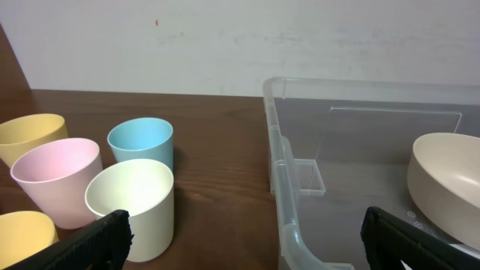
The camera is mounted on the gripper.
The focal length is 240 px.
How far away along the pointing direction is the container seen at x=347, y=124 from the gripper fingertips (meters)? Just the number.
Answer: 0.251
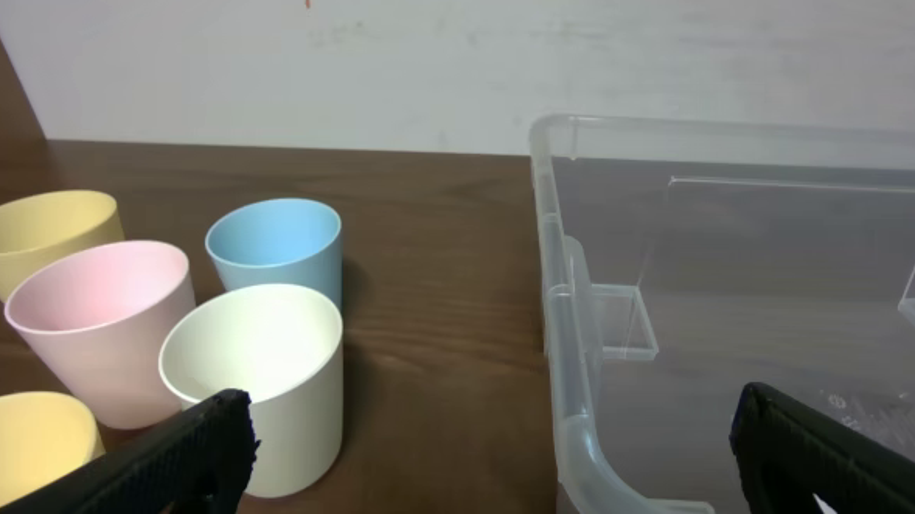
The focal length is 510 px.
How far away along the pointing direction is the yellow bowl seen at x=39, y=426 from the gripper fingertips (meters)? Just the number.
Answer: 0.075
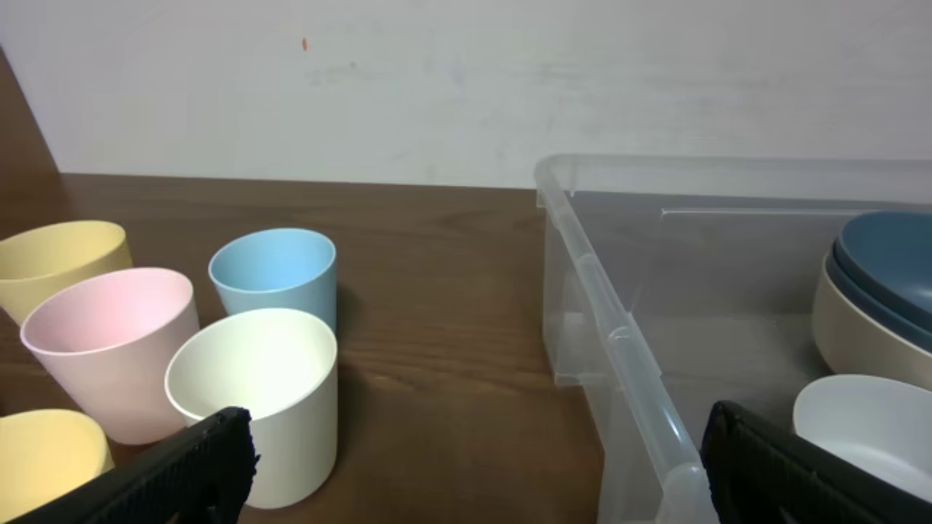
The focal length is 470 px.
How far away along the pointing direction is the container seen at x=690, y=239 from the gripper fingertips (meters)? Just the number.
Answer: 0.251
